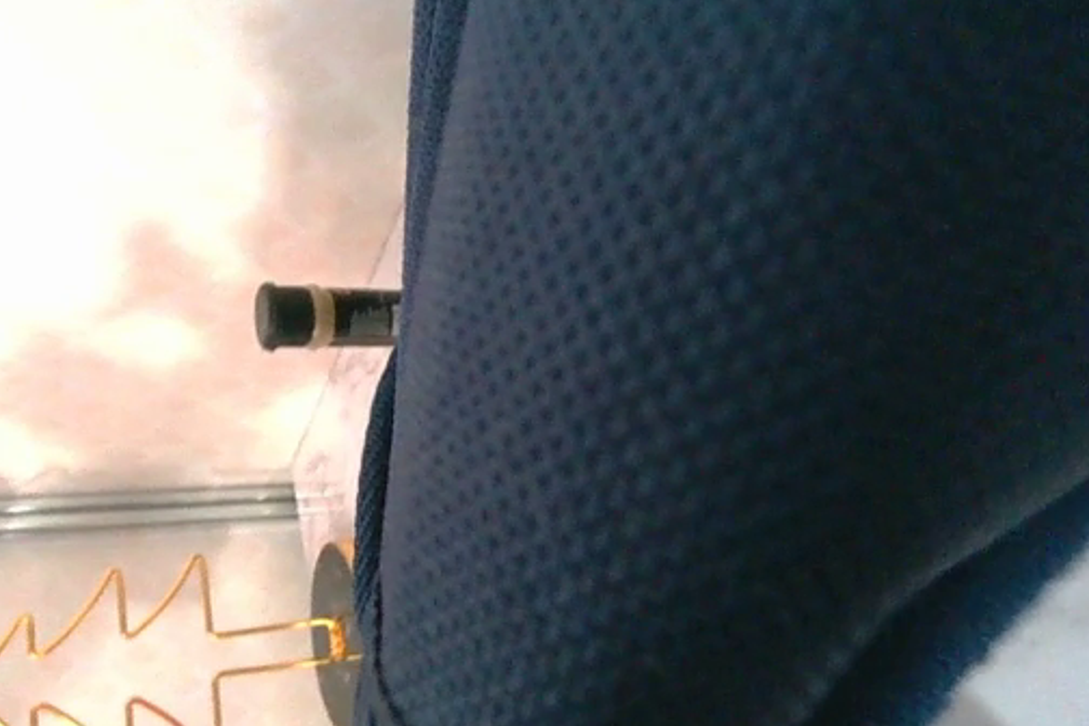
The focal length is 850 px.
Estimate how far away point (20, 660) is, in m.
0.764
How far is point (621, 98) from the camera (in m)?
0.049
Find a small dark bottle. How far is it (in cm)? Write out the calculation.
Position in the image: (316, 312)
Opposite edges: (328, 288), (328, 346)
Apparent size = 346 − 288 = 58 px
Real size ≈ 3.5 cm
Depth = focal length × real size ÷ apparent size = 850 × 3.5 ÷ 58 = 51.3 cm
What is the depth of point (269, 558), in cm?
90.6
